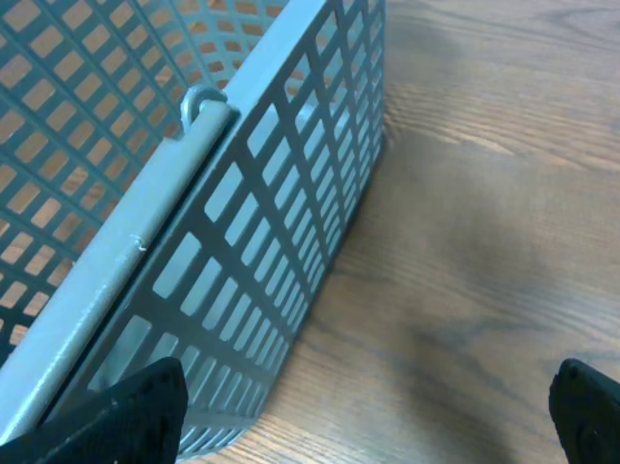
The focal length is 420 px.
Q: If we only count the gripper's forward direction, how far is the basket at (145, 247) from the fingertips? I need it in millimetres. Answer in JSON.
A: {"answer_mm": 33}
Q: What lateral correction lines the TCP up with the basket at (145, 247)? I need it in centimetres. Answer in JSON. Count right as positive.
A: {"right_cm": -6.1}
